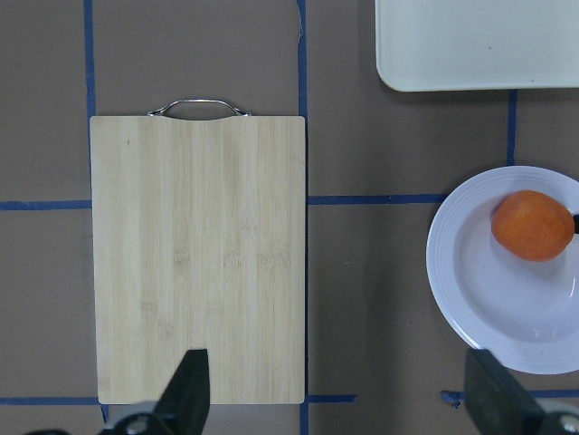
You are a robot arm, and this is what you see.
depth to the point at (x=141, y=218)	481 millimetres
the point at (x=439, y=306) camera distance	475 millimetres
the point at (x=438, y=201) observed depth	495 millimetres
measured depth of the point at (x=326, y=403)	510 millimetres
